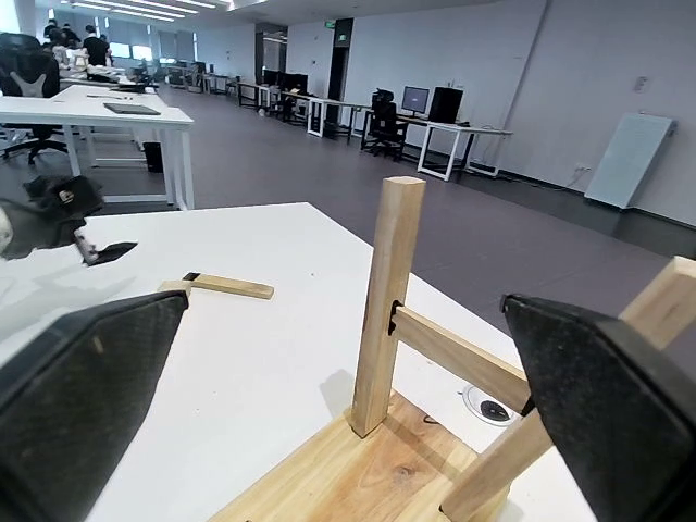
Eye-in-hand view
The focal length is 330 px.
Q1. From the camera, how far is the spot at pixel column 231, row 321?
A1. 43.1 centimeters

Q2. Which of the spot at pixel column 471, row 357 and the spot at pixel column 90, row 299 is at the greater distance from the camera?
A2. the spot at pixel column 90, row 299

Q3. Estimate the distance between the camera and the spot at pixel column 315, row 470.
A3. 25.6 centimeters

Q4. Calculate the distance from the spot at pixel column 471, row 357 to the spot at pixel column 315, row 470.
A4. 14.8 centimeters

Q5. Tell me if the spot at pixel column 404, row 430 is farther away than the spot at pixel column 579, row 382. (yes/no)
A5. yes

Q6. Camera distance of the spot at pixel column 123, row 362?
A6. 7.0 centimeters

